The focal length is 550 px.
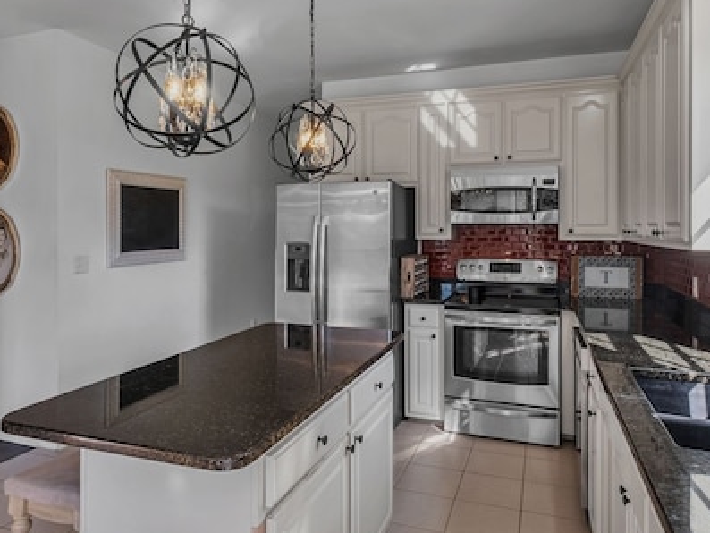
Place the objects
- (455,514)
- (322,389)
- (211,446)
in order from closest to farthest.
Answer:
(211,446), (322,389), (455,514)

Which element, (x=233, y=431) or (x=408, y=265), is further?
(x=408, y=265)

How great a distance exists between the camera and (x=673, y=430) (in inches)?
68.0

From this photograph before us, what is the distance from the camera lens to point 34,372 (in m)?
3.57

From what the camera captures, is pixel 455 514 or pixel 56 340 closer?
pixel 455 514

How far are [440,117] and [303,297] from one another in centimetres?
173

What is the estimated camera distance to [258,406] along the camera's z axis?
1.55 meters

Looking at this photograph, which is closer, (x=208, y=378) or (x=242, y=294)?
(x=208, y=378)

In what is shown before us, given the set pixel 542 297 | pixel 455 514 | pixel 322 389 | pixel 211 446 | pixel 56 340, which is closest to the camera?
pixel 211 446

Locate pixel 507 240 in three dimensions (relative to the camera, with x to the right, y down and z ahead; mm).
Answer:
(1197, -214, 4315)

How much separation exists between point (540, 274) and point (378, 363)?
236 centimetres

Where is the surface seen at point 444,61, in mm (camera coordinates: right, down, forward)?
(691, -1590, 4128)

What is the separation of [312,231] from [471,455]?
1.82 m

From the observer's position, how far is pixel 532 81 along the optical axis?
161 inches

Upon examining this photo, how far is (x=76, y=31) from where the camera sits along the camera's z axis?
3.43 m

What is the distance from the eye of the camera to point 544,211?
389cm

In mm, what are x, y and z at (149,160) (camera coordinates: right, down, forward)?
(-1599, -833, 4182)

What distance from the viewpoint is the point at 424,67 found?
4282 mm

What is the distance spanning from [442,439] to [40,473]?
2585mm

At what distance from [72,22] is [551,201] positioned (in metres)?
3.38

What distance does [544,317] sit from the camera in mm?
3586

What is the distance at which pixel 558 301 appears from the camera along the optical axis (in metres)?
3.99

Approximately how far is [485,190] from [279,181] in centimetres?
305
